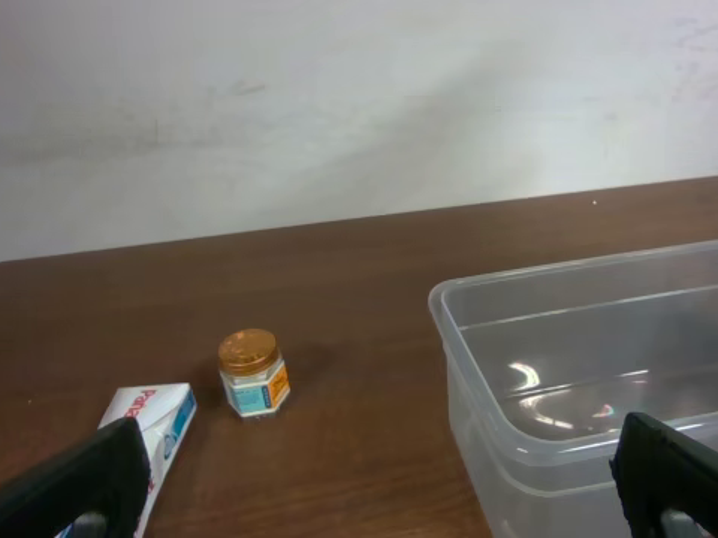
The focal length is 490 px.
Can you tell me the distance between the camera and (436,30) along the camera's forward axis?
1.787 ft

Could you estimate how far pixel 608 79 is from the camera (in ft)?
1.94

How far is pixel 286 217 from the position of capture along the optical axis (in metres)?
0.62

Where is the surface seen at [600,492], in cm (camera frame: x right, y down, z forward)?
(10.5, 9.8, 20.4)

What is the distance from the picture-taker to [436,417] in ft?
1.06

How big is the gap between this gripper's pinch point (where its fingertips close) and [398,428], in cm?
23.5

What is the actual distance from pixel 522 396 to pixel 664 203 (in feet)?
1.38

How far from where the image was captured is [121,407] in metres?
0.31

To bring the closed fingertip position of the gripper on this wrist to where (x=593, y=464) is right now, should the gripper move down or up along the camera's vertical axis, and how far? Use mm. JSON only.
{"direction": "down", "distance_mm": 45}

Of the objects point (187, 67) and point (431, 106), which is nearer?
point (187, 67)

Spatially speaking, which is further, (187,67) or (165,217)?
(165,217)

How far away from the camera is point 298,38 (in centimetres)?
53.3

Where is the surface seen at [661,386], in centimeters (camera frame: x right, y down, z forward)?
(21.0, 8.1, 32.2)

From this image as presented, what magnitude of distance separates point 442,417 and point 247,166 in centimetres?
39.6

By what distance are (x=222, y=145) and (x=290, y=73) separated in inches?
4.53

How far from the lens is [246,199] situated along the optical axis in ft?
2.00

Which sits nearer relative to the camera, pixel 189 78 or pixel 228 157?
pixel 189 78

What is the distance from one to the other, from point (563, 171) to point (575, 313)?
0.40 m

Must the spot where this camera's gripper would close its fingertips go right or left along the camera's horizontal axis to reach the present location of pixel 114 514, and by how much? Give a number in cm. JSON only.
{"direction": "left", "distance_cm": 4.7}

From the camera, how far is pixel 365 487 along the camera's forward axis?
28.1 centimetres

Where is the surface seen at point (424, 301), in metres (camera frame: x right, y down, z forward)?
(0.061, 0.030, 0.451)

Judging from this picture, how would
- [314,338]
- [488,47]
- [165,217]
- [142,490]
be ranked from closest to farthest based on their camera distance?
1. [142,490]
2. [314,338]
3. [488,47]
4. [165,217]

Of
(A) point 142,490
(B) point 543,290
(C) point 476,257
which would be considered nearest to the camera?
(A) point 142,490

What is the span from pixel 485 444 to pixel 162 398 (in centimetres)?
20.5

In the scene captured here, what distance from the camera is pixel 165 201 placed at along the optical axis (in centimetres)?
59.7

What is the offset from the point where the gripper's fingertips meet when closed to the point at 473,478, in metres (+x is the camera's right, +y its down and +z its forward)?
(0.061, 0.085, 0.176)

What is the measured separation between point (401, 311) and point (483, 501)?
0.20 m
